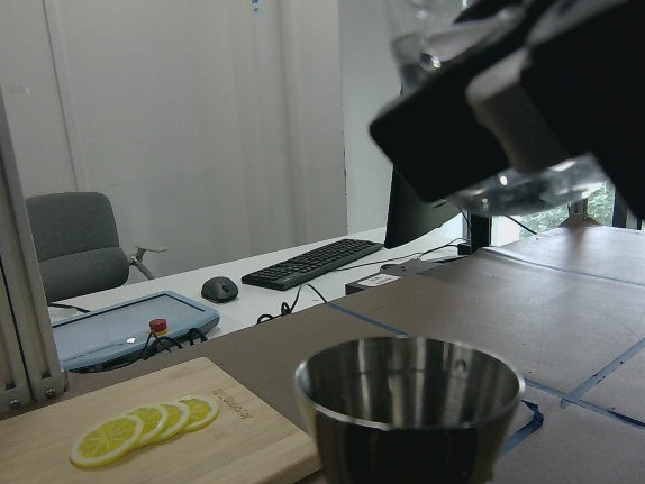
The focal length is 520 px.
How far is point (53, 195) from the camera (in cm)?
208.1
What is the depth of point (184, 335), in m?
0.925
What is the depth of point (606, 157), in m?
0.085
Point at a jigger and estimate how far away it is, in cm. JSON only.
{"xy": [407, 416], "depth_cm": 17.8}
